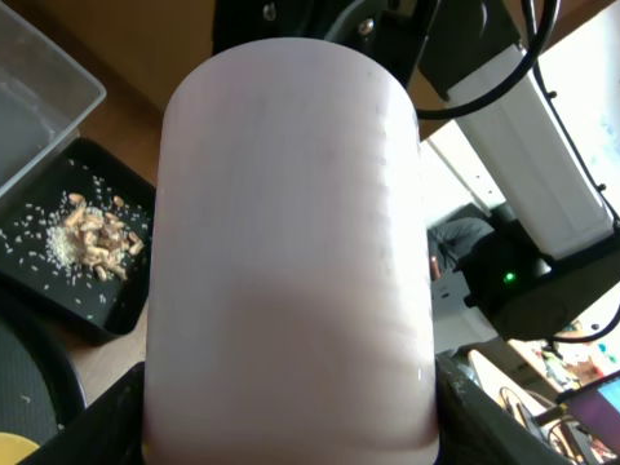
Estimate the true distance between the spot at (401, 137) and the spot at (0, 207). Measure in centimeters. 52.9
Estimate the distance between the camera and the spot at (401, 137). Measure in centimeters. 9.3
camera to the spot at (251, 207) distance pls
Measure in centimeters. 7.8
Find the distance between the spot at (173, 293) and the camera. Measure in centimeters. 8.1
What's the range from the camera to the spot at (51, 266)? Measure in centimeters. 48.2
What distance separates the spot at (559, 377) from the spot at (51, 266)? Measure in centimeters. 342.4
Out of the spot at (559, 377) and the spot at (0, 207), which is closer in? spot at (0, 207)
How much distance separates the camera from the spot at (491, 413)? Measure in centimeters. 7.3
